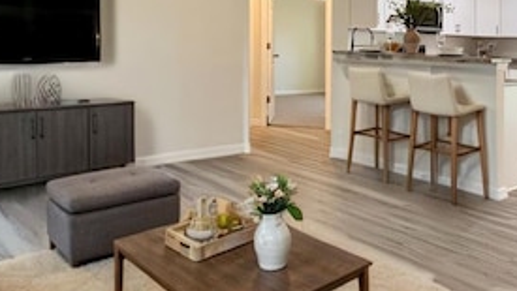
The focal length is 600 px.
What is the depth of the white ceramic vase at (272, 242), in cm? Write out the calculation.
Opposite edges: (272, 213), (272, 271)
Real span ≈ 21.6 cm
Span in pixels = 271 - 213 = 58 px
Distance = focal length * real span / span in pixels = 600 * 21.6 / 58 = 223.4 cm
